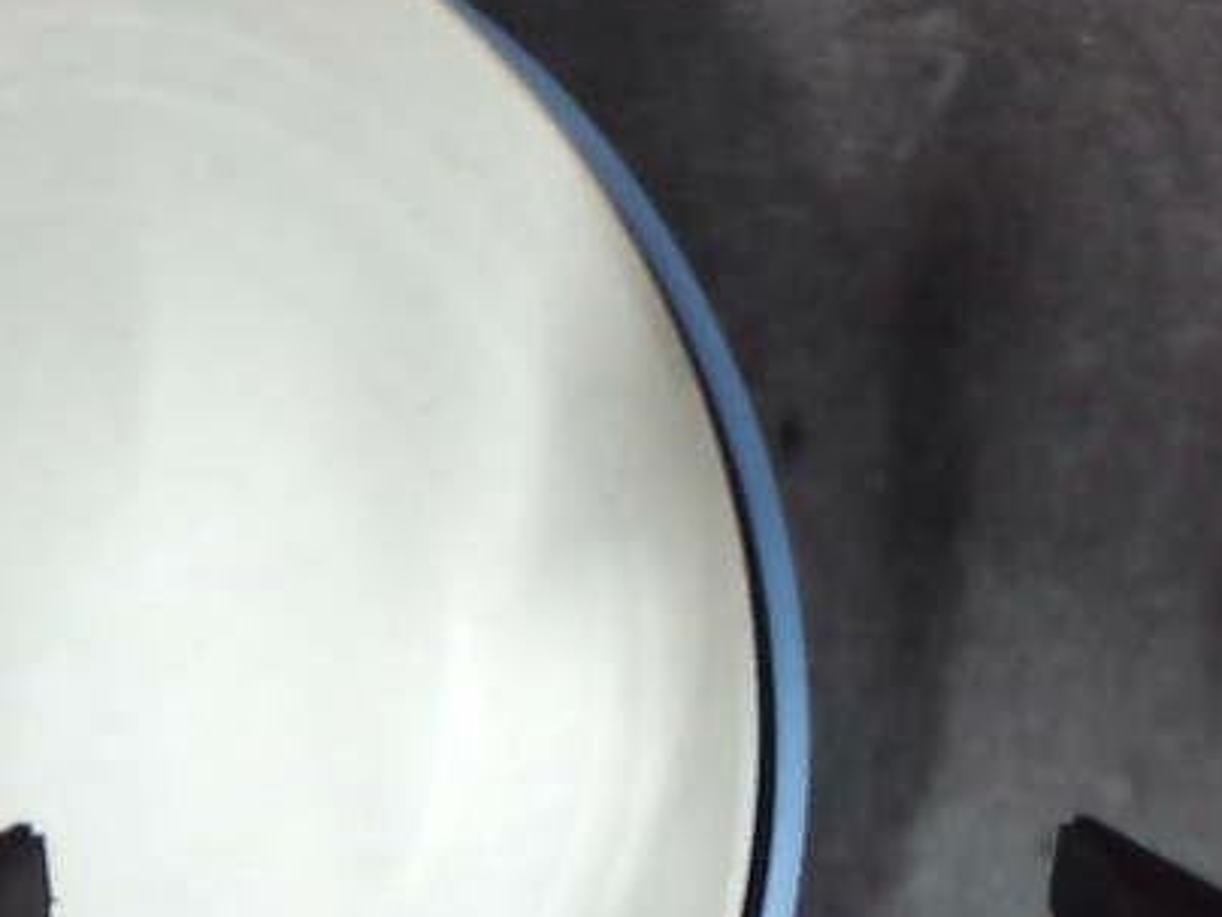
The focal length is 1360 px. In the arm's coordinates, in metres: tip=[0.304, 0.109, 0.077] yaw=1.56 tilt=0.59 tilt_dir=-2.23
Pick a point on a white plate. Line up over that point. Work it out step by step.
White plate: at (167, 546)
Spot straight below the gripper: (694, 797)
Gap right in the picture: about -0.084 m
Gap up in the picture: about 0.025 m
Picture right, in the arm's axes = (cos(yaw), sin(yaw)) = (cos(1.56), sin(1.56)) = (0.011, 1.000)
Picture up, in the arm's axes = (-sin(yaw), cos(yaw)) = (-1.000, 0.011)
Move = gap right * picture right + gap up * picture up = -0.084 * (0.011, 1.000) + 0.025 * (-1.000, 0.011) = (-0.026, -0.084) m
New position = tip + move = (0.304, 0.109) + (-0.026, -0.084) = (0.278, 0.025) m
Length of the move = sqrt((-0.026)^2 + (-0.084)^2) = 0.088 m
Lined up before the move (within 0.02 m)? 0.088 >= 0.02, so no
